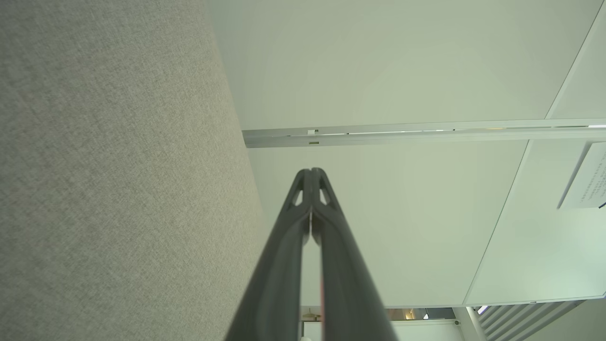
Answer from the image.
Roughly how much farther back than the point at (74, 316) is the point at (517, 100)? Round it.
49 cm

Estimate depth: the point at (134, 98). Round it.
17 cm

How distant is the point at (162, 80) from the point at (69, 240)? Round it.
14 cm

As seen in the photo, which lies farther from the camera: the point at (172, 295) or the point at (434, 57)?
the point at (434, 57)

